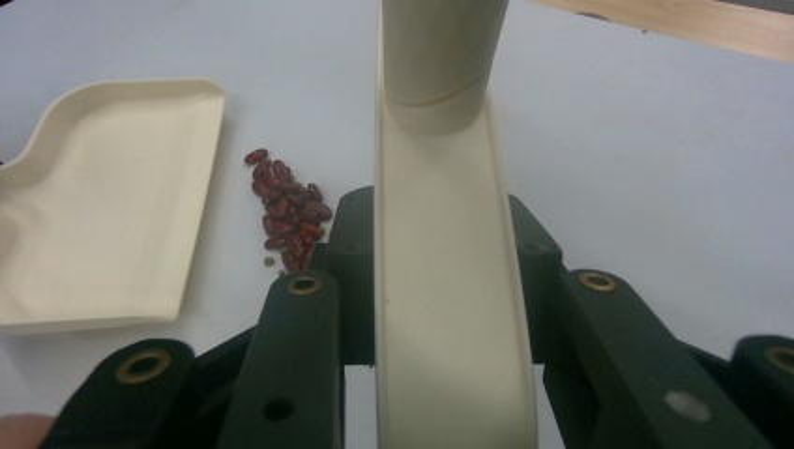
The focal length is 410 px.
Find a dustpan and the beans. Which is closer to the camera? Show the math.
Dustpan: pixel (102, 188), depth ≈ 26.3 cm
Beans: pixel (289, 219), depth ≈ 23.8 cm
Comparison: 23.8 < 26.3
Answer: beans
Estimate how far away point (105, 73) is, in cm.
35.2
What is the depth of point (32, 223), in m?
0.25
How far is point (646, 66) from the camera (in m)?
0.28
